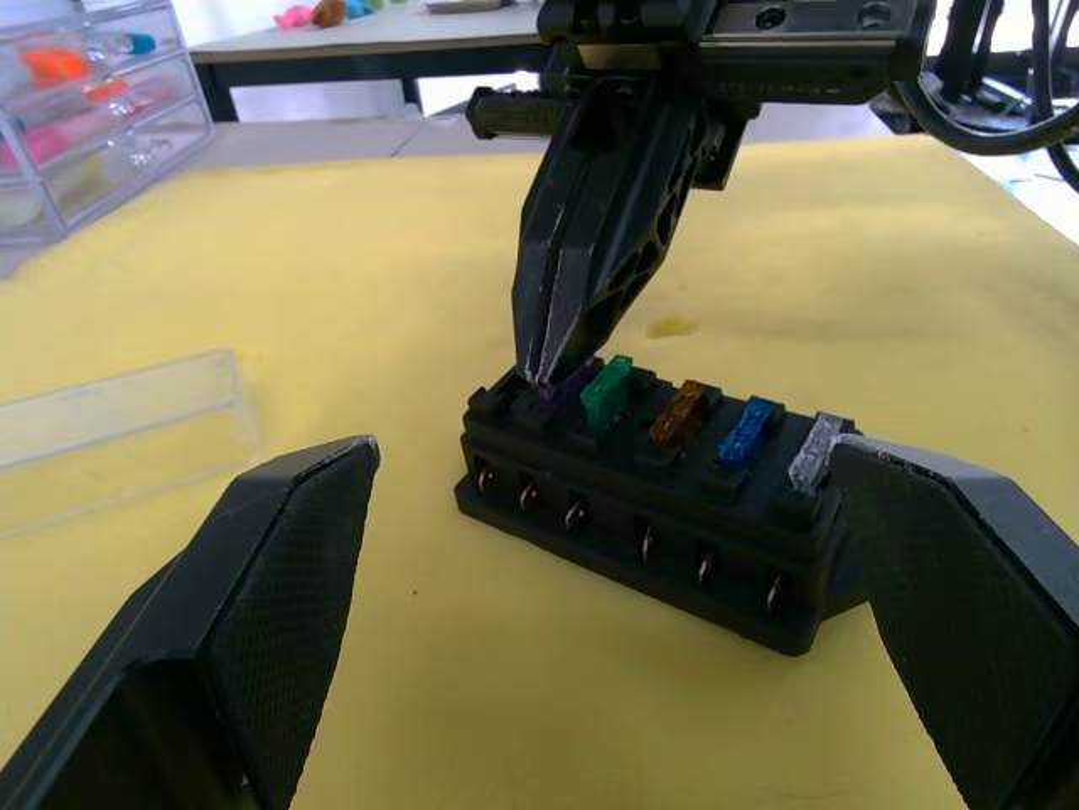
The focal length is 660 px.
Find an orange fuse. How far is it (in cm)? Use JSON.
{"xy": [678, 414], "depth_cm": 15.6}
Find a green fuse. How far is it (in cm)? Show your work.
Position in the image: (607, 385)
Edges: (589, 383), (625, 401)
Apparent size = sqrt((625 - 589)^2 + (401 - 383)^2) = 40 px
Real size ≈ 1.0 cm
Depth = focal length * real size / apparent size = 660 * 1.0 / 40 = 16.5 cm
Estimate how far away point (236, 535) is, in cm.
6.8
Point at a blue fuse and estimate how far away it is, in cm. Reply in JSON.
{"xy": [751, 432], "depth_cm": 14.9}
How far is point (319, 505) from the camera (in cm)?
8.0
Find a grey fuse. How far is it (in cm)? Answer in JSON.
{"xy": [813, 449], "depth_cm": 14.2}
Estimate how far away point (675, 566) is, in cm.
15.2
